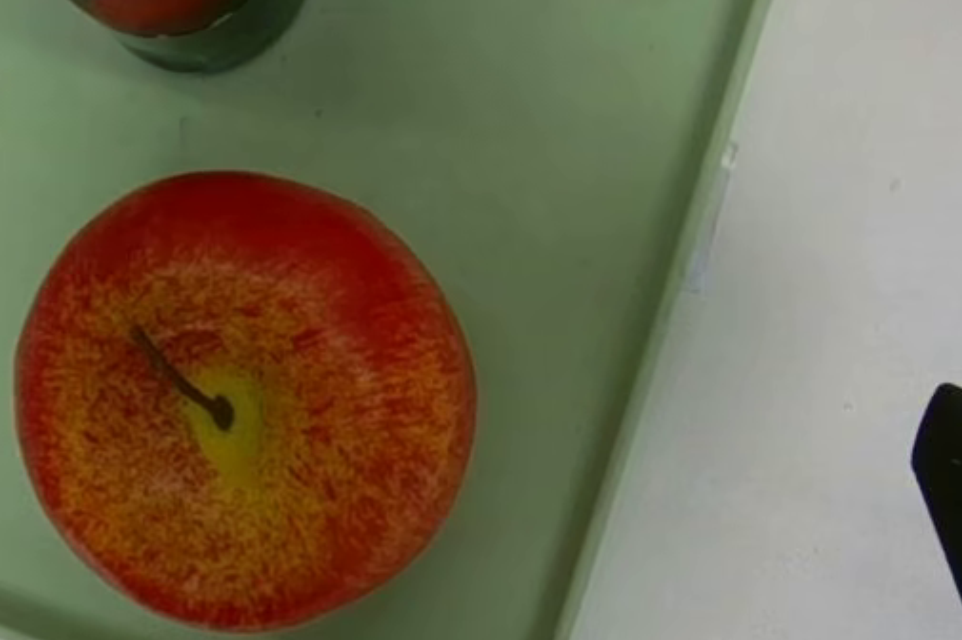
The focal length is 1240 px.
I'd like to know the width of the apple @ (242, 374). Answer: 0.074 meters
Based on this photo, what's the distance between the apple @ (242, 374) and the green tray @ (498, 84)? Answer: 0.097 meters
